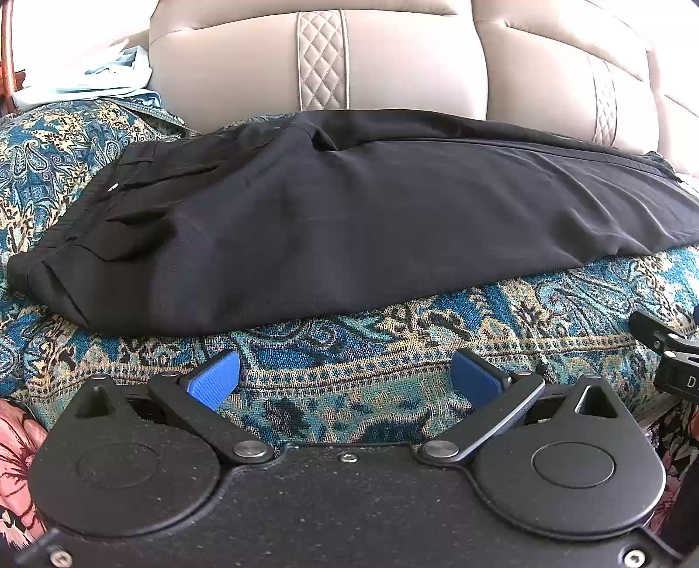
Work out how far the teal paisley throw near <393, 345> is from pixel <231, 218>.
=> 138 millimeters
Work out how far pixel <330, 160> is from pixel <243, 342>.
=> 190 millimeters
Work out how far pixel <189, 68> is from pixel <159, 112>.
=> 115 millimeters
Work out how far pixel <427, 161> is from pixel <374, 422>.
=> 229 millimeters
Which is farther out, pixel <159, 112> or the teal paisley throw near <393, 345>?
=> Pixel <159, 112>
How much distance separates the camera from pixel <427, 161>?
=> 278 millimeters
